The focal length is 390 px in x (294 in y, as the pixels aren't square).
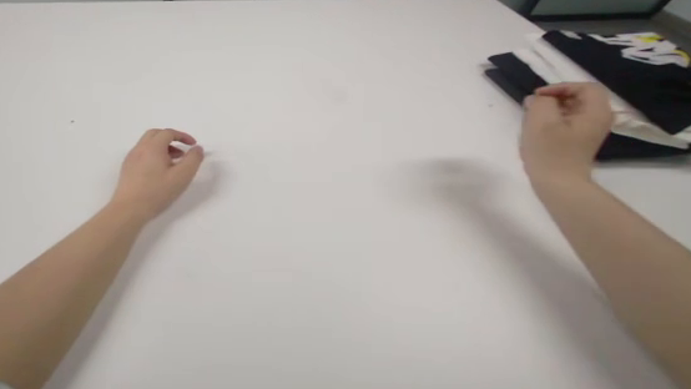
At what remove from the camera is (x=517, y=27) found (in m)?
0.802

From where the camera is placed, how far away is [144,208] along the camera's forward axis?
1.151ft

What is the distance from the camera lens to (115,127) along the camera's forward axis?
0.466 meters

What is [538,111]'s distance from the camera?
0.391 m

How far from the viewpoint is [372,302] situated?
0.400m

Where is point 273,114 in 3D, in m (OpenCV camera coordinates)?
(-0.095, -0.139, 0.499)

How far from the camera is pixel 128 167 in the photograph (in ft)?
1.202

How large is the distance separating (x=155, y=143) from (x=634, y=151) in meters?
0.585

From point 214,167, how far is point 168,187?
8.3 cm

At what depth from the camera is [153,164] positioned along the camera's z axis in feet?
1.183

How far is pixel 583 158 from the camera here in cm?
39.5

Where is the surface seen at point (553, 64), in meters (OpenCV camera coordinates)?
(0.289, -0.245, 0.581)

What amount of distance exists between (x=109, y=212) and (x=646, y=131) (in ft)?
1.902

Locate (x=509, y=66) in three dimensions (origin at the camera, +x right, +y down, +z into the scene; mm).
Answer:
(261, -275, 649)

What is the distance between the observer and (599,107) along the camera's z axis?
0.382 meters
